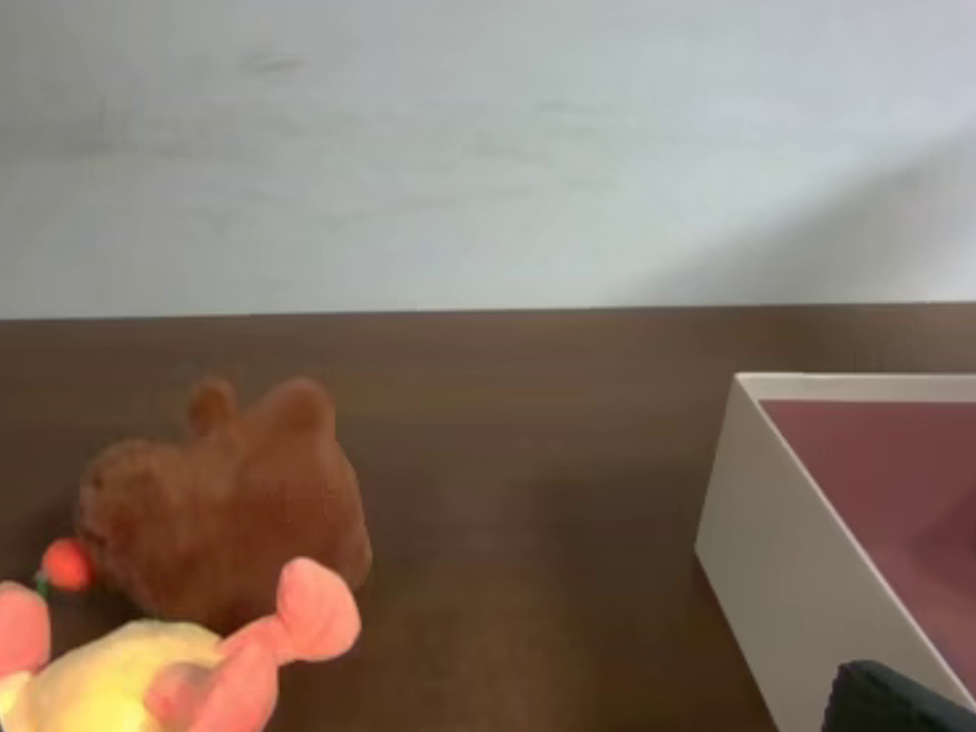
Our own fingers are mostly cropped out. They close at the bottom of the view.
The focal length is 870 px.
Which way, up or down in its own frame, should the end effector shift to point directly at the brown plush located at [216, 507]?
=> down
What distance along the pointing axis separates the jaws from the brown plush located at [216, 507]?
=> approximately 20 cm
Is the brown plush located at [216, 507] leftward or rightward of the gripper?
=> left
